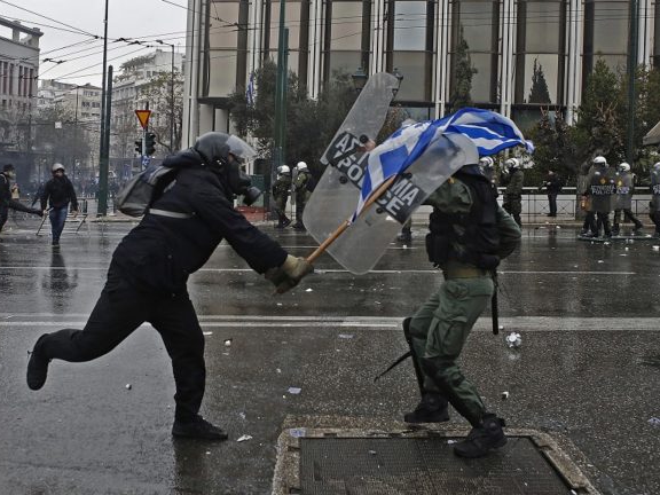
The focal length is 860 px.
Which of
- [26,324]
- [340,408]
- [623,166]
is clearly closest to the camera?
[340,408]

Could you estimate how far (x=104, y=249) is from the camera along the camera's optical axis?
16306mm

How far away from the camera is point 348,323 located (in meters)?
7.99

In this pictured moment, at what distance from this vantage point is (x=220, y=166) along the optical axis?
4.57 metres

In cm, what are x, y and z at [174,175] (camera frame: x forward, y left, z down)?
(459, 83, -38)

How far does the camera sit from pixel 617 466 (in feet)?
14.2

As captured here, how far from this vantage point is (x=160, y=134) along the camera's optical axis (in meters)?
73.4

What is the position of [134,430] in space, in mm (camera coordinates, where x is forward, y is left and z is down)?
(4831, 1096, 1026)

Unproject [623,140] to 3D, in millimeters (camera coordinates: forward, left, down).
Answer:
(29874, -10253, -3737)

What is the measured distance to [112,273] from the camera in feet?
14.7

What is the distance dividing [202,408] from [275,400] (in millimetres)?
478

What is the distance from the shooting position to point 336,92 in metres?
37.9

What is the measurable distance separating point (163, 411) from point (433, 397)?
1.63m

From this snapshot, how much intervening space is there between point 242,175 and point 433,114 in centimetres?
4213

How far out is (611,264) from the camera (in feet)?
43.0

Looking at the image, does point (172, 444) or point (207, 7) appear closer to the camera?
point (172, 444)

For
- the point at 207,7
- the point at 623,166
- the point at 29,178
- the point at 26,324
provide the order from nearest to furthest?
the point at 26,324 < the point at 623,166 < the point at 207,7 < the point at 29,178

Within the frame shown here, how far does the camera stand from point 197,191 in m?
4.39

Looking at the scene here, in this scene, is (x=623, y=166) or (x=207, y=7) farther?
(x=207, y=7)

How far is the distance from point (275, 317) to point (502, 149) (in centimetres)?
440

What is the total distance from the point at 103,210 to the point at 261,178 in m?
5.97

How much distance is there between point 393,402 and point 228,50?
43.3m
